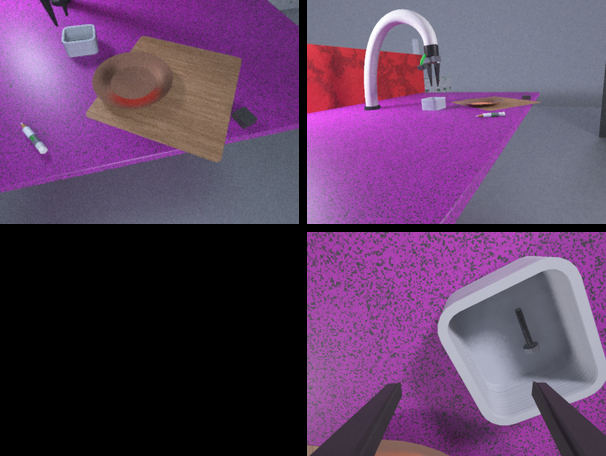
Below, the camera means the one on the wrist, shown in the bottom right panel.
Work out how far the bin near <501, 340> is from the camera's viewpoint. Give it in cm. Round it.
Answer: 22 cm
How far into the scene is pixel <429, 271>, counting from the camera in cm? Round it.
Answer: 20 cm
please estimate depth for the bolt near <530, 344>
Give it in cm. Round it.
Answer: 21 cm
